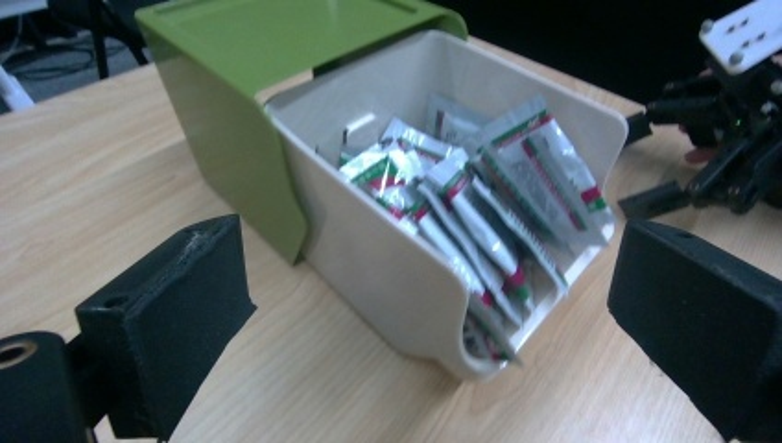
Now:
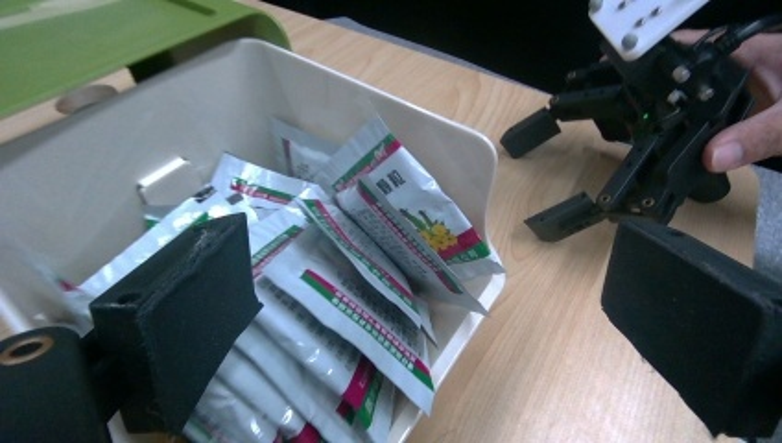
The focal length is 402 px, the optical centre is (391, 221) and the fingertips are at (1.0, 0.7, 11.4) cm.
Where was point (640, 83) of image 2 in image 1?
[738, 94]
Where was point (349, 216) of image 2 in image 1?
[503, 168]
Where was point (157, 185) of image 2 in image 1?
[356, 131]
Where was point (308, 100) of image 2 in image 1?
[471, 82]
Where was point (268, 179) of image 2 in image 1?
[421, 140]
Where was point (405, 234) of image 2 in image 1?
[550, 182]
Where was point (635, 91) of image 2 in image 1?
[731, 101]
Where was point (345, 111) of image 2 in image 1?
[506, 90]
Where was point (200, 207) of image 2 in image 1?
[382, 152]
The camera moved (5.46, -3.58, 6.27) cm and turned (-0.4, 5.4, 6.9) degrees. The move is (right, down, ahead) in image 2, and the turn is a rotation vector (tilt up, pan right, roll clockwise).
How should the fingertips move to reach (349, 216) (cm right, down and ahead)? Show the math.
Same point in image 1: (503, 168)
Lens distortion: small
Without the rotation = (503, 168) rotated by (0.4, -5.4, -6.9) degrees = (456, 156)
Parallax in x = 456 - 349 = 107 px
Pixels from centre = 456 - 391 = 65 px
Depth = (focal length * move right - pixels from centre * move ahead) / parallax = (402 * 5.46 - 65 * 6.27) / 107 = (2194.92 - 407.55) / 107 = 1787.37 / 107 = 16.7 cm
Right of the camera = (x - centre x) * depth / focal length = (349 - 391) * 16.7 / 402 = -1.7 cm
Down from the camera = (y - centre y) * depth / focal length = (216 - 221) * 16.7 / 402 = -0.2 cm
From the fingertips = (right, down, depth) - fingertips = (-1.7, -0.2, 16.7) - (1.0, 0.7, 11.4) = (-2.7, -0.9, 5.3) cm
Is that point where the fingertips would close? no
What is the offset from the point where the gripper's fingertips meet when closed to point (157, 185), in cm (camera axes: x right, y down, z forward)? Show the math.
Same point in image 1: (356, 131)
Lens distortion: small
Without the rotation = (356, 131) rotated by (0.4, -5.4, -6.9) degrees = (306, 134)
Parallax in x = 306 - 157 = 149 px
Pixels from centre = 306 - 391 = -85 px
Depth = (focal length * move right - pixels from centre * move ahead) / parallax = (402 * 5.46 - (-85) * 6.27) / 149 = (2194.92 - (-532.95)) / 149 = 2727.87 / 149 = 18.3 cm
Right of the camera = (x - centre x) * depth / focal length = (157 - 391) * 18.3 / 402 = -10.7 cm
Down from the camera = (y - centre y) * depth / focal length = (185 - 221) * 18.3 / 402 = -1.6 cm
From the fingertips = (right, down, depth) - fingertips = (-10.7, -1.6, 18.3) - (1.0, 0.7, 11.4) = (-11.7, -2.3, 6.9) cm
Is that point where the fingertips would close? no
